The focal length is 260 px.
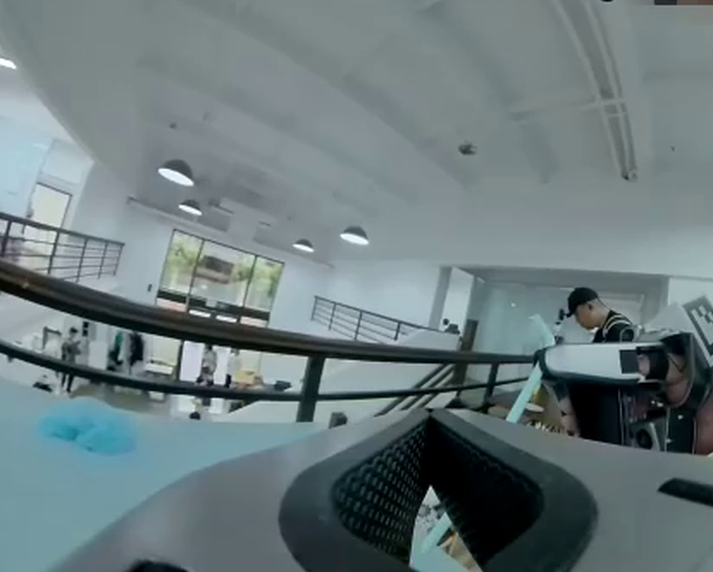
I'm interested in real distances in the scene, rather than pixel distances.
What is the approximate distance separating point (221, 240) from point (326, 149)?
443.1 centimetres

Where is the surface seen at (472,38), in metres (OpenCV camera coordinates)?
(0.892, -2.264, 1.633)

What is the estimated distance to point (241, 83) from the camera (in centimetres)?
319.7

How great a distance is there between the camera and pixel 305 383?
1.007 metres

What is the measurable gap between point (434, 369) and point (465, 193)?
304.7 centimetres

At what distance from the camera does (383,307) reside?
5.773 metres

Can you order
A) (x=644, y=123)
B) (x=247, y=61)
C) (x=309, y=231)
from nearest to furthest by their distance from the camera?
1. (x=644, y=123)
2. (x=247, y=61)
3. (x=309, y=231)

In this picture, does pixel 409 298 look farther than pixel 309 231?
No

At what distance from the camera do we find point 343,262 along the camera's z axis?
279.44 inches

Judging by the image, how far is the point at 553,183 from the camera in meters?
2.813

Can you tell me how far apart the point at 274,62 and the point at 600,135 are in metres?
4.066

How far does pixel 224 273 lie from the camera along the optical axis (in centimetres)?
754.8

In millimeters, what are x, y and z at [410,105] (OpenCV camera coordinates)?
(574, -2281, 2838)

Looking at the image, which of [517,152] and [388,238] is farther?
[388,238]

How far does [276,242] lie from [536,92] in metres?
6.843

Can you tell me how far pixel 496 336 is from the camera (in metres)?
5.025

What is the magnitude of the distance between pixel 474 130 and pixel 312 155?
3.003m

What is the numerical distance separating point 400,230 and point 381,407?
3.622 metres

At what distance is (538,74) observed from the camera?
163.6 centimetres

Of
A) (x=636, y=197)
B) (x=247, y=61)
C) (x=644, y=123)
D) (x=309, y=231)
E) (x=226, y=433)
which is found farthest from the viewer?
(x=309, y=231)

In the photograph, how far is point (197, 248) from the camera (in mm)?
7118

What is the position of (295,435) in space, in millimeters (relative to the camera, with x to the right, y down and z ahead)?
(-211, 468, 790)

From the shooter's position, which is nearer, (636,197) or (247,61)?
(636,197)
